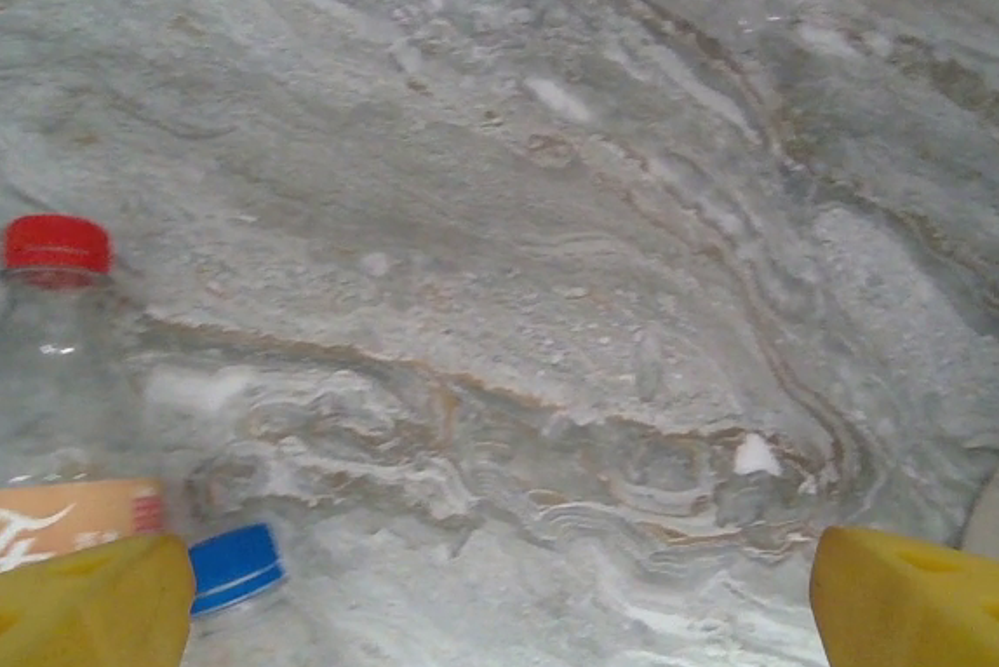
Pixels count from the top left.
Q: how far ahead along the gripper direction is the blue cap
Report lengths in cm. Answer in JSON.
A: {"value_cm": 7.9}
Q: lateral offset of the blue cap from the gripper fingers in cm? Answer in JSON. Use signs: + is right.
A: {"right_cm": -7.6}
